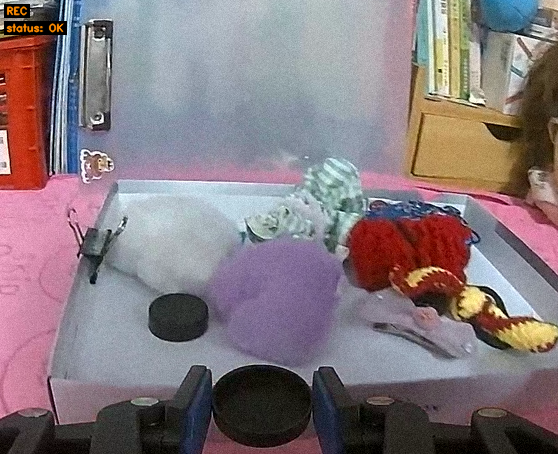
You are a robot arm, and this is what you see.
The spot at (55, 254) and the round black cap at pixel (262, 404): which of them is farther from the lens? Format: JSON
{"estimate": "spot at (55, 254)"}
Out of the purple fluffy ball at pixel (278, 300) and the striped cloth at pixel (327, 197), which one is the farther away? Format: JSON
{"estimate": "striped cloth"}
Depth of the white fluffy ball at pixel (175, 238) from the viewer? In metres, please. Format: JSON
{"estimate_m": 0.309}
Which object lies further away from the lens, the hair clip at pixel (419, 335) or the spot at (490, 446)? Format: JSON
{"estimate": "hair clip at pixel (419, 335)"}
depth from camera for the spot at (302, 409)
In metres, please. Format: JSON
{"estimate_m": 0.156}
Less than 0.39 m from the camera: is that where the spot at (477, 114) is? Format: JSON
{"estimate": false}
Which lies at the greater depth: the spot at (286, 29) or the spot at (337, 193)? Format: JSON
{"estimate": "spot at (286, 29)"}
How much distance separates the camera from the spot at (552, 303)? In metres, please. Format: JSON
{"estimate_m": 0.320}
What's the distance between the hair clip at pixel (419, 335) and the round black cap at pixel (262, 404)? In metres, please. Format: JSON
{"estimate_m": 0.153}
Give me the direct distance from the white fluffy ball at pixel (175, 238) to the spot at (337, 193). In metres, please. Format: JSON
{"estimate_m": 0.116}
